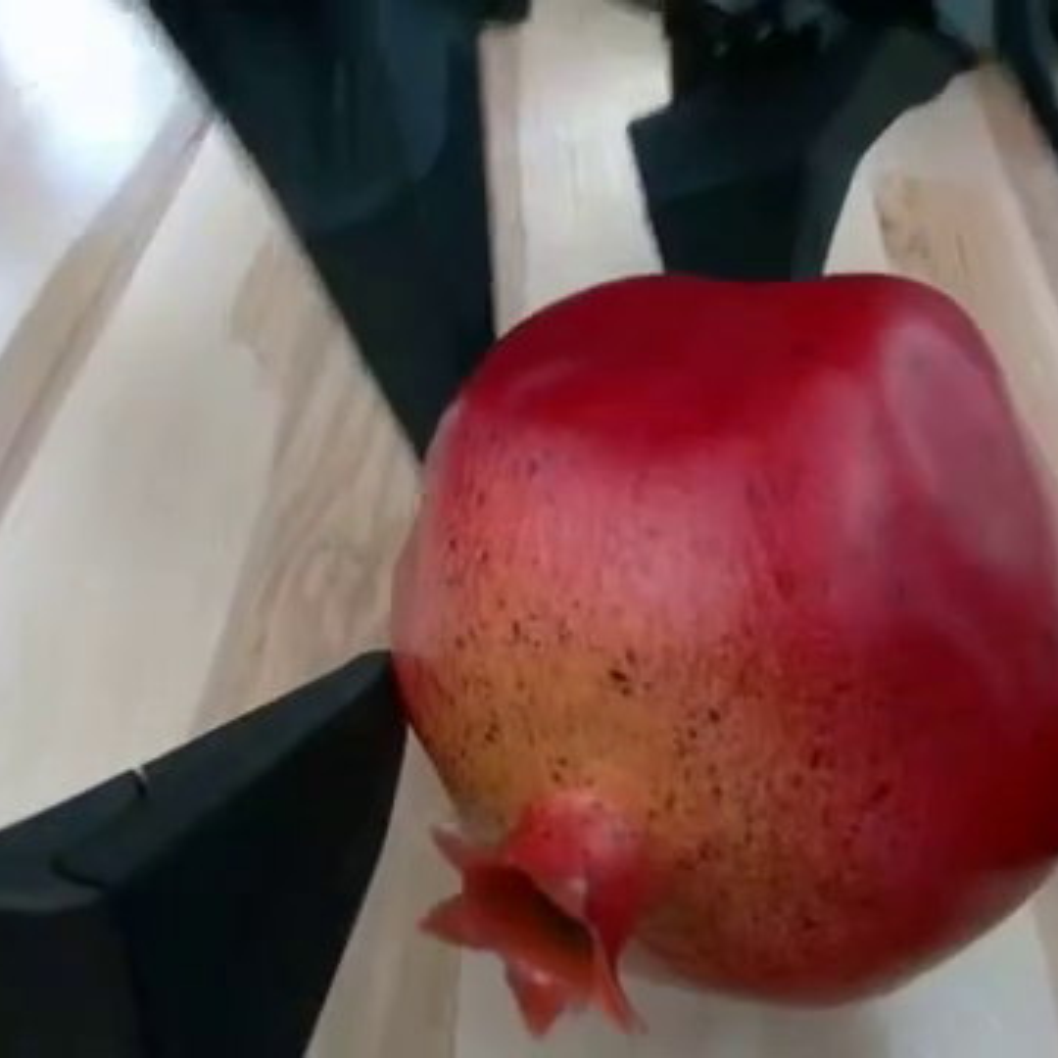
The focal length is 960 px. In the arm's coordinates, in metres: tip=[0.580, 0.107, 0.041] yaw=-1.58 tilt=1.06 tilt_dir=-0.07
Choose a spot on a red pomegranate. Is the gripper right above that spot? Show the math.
Red pomegranate: pixel (753, 630)
Going straight down, the gripper lands at: (743, 696)
Offset right in the picture ≈ -0.005 m
Offset up in the picture ≈ -0.012 m (measured parallel to the ground, though from here the point appears above the landing spot)
Picture right, in the arm's axes = (cos(yaw), sin(yaw)) = (cos(-1.58), sin(-1.58)) = (-0.009, -1.000)
Picture up, in the arm's axes = (-sin(yaw), cos(yaw)) = (1.000, -0.009)
Move = offset right * picture right + offset up * picture up = -0.005 * (-0.009, -1.000) + (-0.012) * (1.000, -0.009) = (-0.012, 0.005) m
Goal = tip + move = (0.580, 0.107) + (-0.012, 0.005) = (0.568, 0.112) m
Distance to move = sqrt((-0.012)^2 + 0.005^2) = 0.013 m
Lined up (within 0.02 m)? 0.013 < 0.02, so yes
